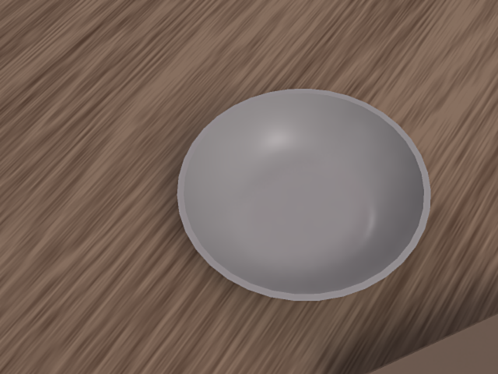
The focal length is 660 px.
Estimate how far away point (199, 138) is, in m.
0.32
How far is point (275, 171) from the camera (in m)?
0.34
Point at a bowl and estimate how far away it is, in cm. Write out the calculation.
Position in the image: (303, 195)
Endpoints: (177, 194), (430, 194)
Size in the image = 430 − 177 = 253 px
True size ≈ 11.5 cm
Distance from the camera = focal length × true size / size in the image = 660 × 11.5 / 253 = 30.0 cm
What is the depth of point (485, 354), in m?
0.26
